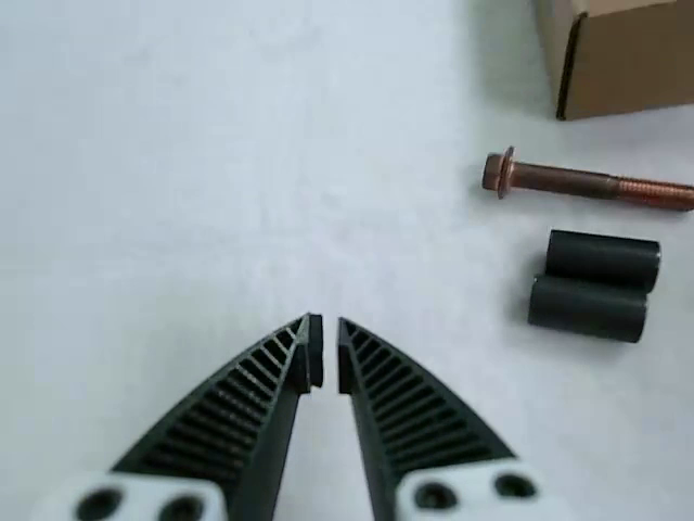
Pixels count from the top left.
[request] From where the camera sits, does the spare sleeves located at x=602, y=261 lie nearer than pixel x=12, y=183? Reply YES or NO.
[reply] YES.
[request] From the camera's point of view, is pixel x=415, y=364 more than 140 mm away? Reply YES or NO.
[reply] NO.
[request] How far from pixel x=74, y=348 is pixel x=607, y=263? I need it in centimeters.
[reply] 22.0
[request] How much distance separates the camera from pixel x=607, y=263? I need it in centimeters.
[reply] 15.9
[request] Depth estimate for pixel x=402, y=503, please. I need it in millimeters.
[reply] 71
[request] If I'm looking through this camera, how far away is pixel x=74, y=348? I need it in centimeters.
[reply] 22.2
